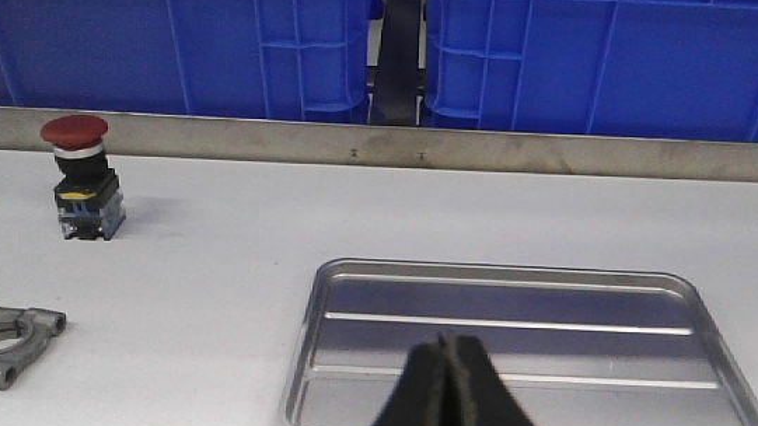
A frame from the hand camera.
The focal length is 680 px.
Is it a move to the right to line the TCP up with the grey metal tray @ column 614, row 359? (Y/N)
Y
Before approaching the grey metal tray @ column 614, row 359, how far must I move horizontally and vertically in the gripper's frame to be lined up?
9.5 centimetres to the right, 13.8 centimetres down
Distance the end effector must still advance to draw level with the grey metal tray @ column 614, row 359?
22.0 centimetres
